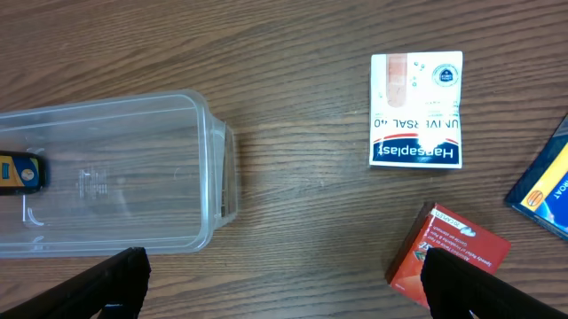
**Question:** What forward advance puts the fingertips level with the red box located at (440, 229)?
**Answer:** 0.133m.

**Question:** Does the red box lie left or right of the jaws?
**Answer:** Right.

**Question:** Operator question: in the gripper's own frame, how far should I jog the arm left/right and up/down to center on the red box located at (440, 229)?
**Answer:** Right by 0.140m and down by 0.091m.

